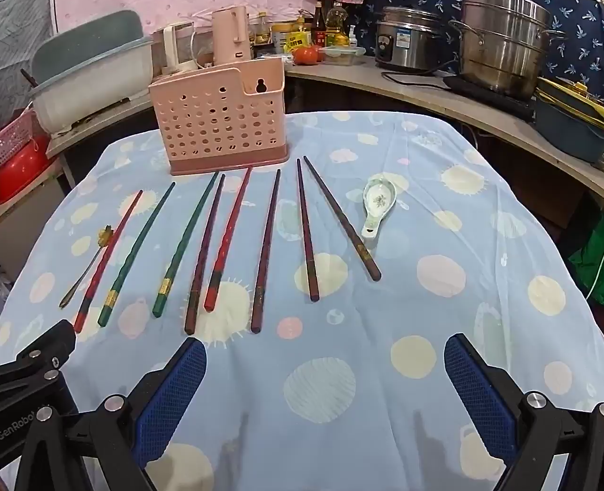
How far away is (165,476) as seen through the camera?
130 millimetres

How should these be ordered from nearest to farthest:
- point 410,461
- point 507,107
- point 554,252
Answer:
1. point 410,461
2. point 554,252
3. point 507,107

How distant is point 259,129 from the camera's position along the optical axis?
1.242 ft

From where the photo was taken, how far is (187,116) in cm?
36.0

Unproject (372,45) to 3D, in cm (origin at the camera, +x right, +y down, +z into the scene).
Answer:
(33.6, -104.2, 123.8)

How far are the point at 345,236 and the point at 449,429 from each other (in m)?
0.198

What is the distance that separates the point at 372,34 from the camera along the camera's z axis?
1.190 metres

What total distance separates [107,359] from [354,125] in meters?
0.500

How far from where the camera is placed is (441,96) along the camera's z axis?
651 mm

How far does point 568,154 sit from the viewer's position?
441 mm

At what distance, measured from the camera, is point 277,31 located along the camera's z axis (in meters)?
1.026

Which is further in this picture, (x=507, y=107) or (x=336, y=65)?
(x=336, y=65)

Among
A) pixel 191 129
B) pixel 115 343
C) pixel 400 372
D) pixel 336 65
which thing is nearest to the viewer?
pixel 400 372

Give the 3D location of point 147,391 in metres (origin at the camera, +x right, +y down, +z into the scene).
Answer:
(-0.049, 0.044, 0.074)

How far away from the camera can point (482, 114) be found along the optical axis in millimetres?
560

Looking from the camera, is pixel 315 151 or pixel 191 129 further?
pixel 315 151

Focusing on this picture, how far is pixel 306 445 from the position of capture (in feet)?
0.489

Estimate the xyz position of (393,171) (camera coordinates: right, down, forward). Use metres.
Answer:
(0.122, -0.100, 0.375)

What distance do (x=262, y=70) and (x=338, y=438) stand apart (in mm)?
436

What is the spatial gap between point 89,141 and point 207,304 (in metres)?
0.724

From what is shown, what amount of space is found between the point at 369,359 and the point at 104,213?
1.296ft

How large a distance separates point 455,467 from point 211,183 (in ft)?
1.315

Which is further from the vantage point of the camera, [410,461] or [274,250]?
[274,250]
